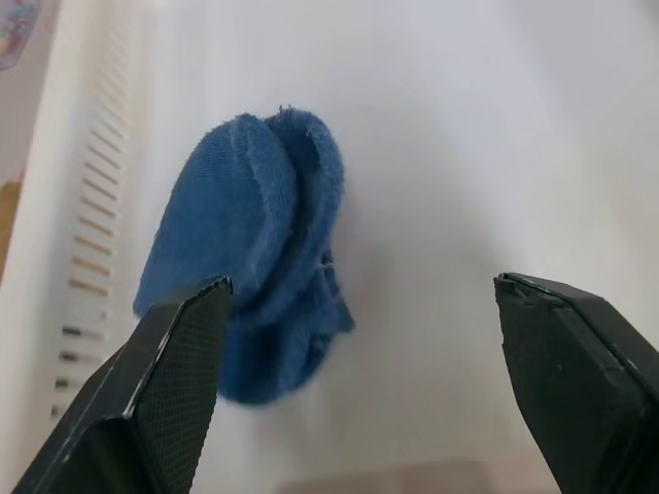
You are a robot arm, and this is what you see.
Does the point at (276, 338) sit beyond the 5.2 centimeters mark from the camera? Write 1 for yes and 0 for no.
1
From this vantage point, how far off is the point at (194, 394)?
7.5 centimeters
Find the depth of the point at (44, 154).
17.5 centimeters
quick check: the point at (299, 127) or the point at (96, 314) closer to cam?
the point at (299, 127)
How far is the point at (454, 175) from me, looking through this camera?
15.7 centimeters
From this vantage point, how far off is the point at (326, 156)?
12.9 centimeters
